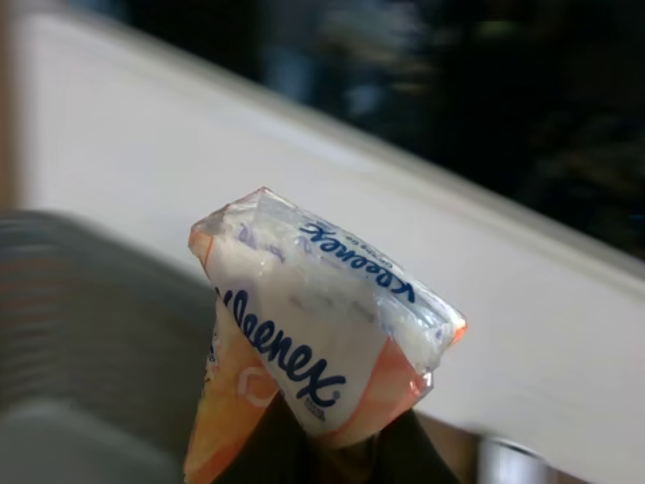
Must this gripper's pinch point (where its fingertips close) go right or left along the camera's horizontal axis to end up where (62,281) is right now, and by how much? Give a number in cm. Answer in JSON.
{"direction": "left", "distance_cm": 26.2}

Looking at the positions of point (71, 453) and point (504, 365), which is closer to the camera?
point (71, 453)

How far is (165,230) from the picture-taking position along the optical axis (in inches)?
25.51

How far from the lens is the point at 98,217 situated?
0.667 metres

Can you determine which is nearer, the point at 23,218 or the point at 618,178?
the point at 23,218

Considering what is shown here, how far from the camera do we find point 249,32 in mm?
599

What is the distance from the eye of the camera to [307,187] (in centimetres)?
55.3

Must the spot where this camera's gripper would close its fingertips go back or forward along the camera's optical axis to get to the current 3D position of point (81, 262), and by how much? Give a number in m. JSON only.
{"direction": "forward", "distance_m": 0.340}

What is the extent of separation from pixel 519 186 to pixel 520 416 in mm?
350

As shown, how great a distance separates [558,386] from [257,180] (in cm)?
51.0

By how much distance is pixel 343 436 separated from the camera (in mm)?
70

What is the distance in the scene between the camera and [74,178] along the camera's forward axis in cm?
63.9

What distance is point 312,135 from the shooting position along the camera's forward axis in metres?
0.518

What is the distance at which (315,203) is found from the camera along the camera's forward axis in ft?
1.845

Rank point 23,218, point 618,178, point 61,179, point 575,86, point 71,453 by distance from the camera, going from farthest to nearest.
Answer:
point 61,179, point 618,178, point 575,86, point 71,453, point 23,218

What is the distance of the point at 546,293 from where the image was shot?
54.4 cm

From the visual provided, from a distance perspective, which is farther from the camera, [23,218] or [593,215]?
[593,215]

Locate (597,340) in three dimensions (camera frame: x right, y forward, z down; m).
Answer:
(0.358, 0.558, 0.129)

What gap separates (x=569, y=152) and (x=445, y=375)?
0.366 metres

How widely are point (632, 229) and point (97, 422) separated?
0.760m

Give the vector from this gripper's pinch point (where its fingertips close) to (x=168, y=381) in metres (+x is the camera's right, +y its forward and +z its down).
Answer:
(-0.170, 0.388, 0.120)

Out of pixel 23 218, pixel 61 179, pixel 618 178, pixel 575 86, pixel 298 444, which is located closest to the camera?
pixel 298 444

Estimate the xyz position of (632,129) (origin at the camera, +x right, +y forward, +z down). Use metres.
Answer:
(0.407, 0.560, -0.148)

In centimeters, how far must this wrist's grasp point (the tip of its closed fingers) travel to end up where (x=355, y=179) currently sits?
45.2

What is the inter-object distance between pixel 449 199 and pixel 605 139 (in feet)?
0.825

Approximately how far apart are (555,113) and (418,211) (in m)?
0.237

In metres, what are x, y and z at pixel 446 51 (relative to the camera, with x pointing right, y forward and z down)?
(0.162, 0.563, -0.248)
